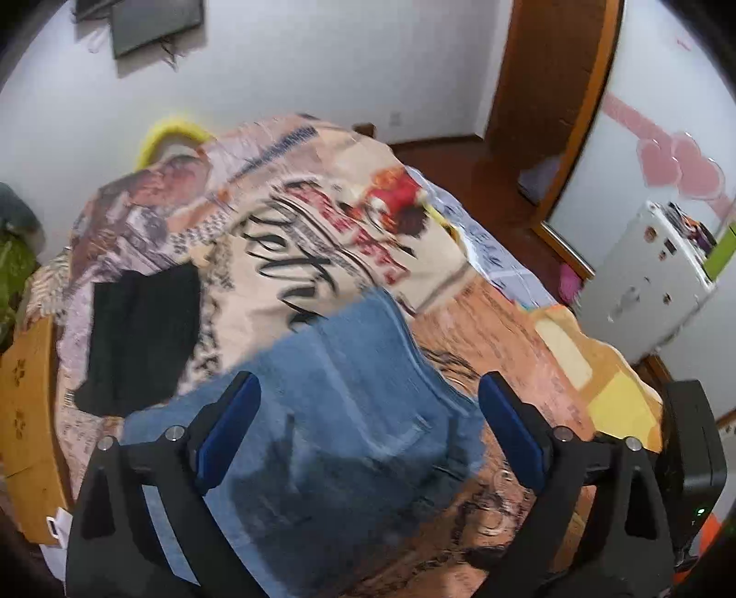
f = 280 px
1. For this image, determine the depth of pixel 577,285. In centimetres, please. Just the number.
106.0
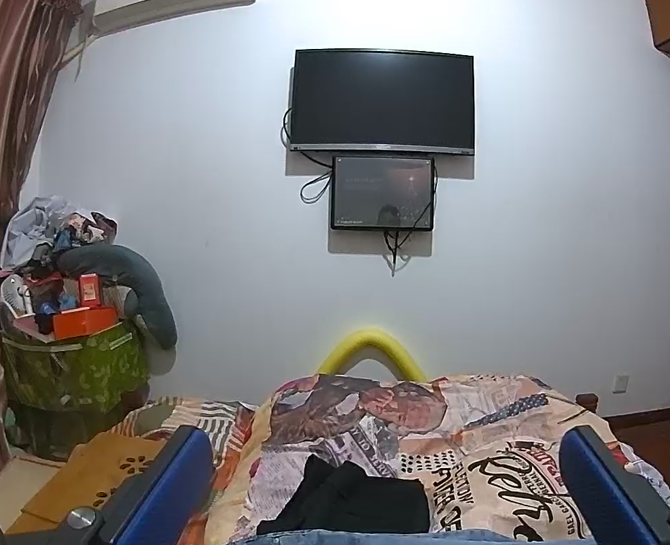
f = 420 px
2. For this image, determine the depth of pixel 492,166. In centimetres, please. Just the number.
162.1
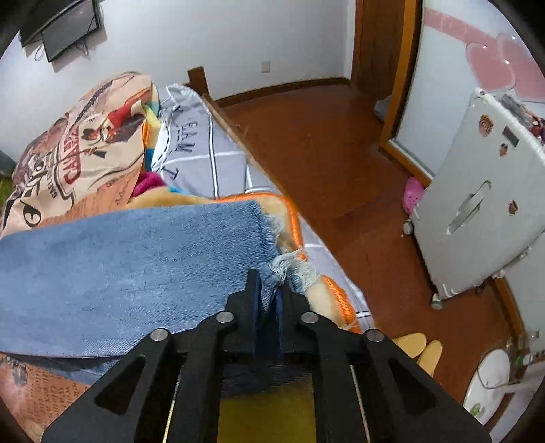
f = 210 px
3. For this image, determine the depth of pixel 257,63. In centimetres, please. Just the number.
124.2
